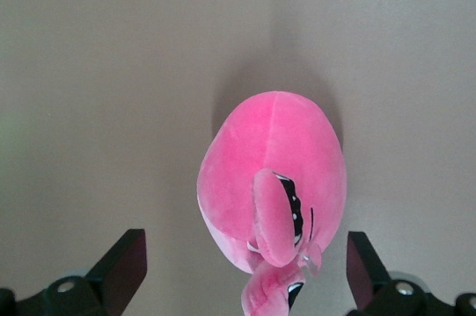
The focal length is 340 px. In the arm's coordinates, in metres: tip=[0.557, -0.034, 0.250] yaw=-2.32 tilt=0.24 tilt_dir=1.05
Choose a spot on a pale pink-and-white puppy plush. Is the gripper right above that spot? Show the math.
Pale pink-and-white puppy plush: at (272, 177)
Spot straight below the gripper: (270, 211)
Offset right in the picture ≈ -0.002 m
Offset up in the picture ≈ 0.016 m
Picture right, in the arm's axes = (cos(yaw), sin(yaw)) = (cos(-2.32), sin(-2.32)) = (-0.681, -0.732)
Picture up, in the arm's axes = (-sin(yaw), cos(yaw)) = (0.732, -0.681)
Move = offset right × picture right + offset up × picture up = -0.002 × (-0.681, -0.732) + 0.016 × (0.732, -0.681) = (0.013, -0.009) m
Goal = tip + move = (0.557, -0.034) + (0.013, -0.009) = (0.570, -0.043) m
Distance to move = √(0.013² + (-0.009)²) = 0.016 m
Lined up (within 0.02 m)? 0.016 < 0.02, so yes
